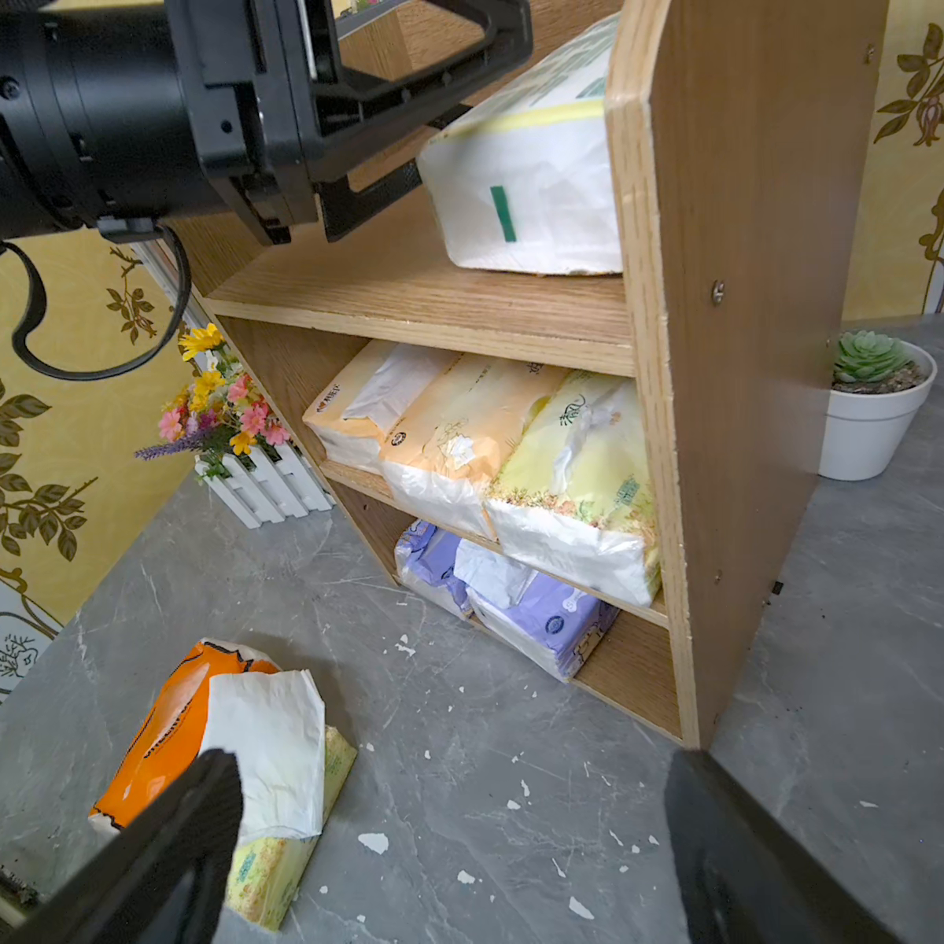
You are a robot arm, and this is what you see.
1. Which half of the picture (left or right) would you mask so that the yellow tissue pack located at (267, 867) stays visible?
Right.
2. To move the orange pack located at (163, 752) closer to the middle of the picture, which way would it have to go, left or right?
Right.
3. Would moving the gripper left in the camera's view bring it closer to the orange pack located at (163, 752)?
Yes.
